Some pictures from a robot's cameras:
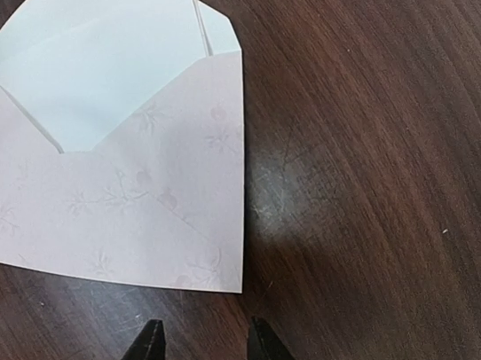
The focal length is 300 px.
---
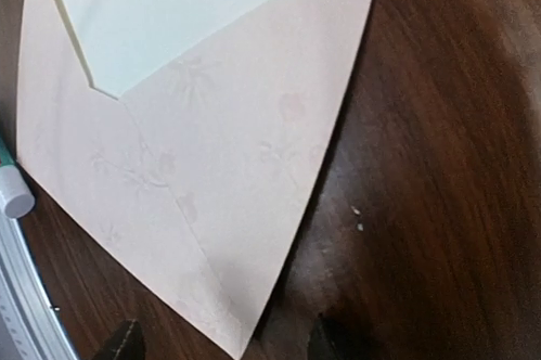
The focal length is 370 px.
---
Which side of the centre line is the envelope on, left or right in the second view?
left
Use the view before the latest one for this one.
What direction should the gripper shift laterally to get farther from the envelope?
right
